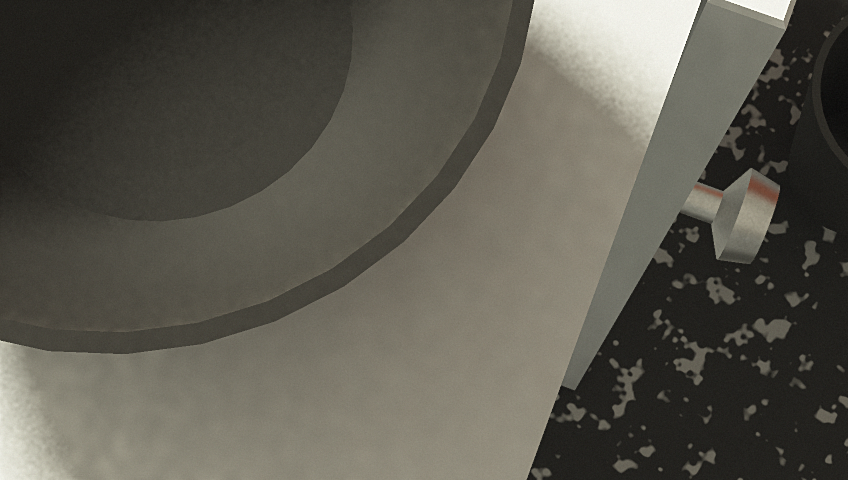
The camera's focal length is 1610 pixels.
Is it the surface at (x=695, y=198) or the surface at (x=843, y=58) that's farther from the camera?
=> the surface at (x=843, y=58)
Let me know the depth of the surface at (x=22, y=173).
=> 25.7 centimeters
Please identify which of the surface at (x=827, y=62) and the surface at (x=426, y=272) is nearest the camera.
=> the surface at (x=426, y=272)
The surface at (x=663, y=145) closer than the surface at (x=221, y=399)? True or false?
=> false
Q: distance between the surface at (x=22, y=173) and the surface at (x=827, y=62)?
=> 39.7 centimeters
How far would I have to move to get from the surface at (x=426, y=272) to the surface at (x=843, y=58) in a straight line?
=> 39.0 centimeters
